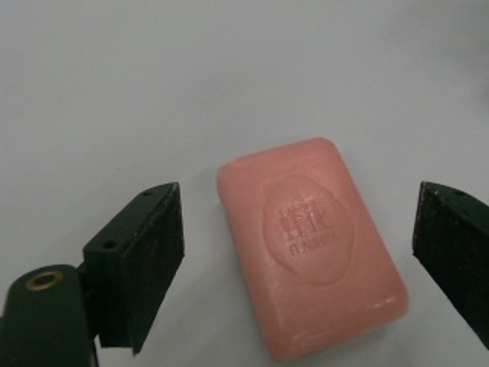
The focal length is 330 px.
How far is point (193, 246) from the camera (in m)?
0.144
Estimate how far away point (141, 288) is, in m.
0.072
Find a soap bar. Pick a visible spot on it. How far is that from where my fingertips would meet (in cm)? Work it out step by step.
Where the fingertips would meet: at (292, 205), depth ≈ 11.4 cm
Soap bar: at (326, 286), depth ≈ 11.2 cm
Ahead = object depth - fingertip depth = 11.2 - 11.4 = -0.2 cm
Right of the fingertips ≈ 1.1 cm
Down from the fingertips ≈ 2.7 cm
Distance = sqrt(ahead^2 + right^2 + down^2) = sqrt((-0.2)^2 + 1.1^2 + 2.7^2) = 2.9 cm
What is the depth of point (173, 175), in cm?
16.0
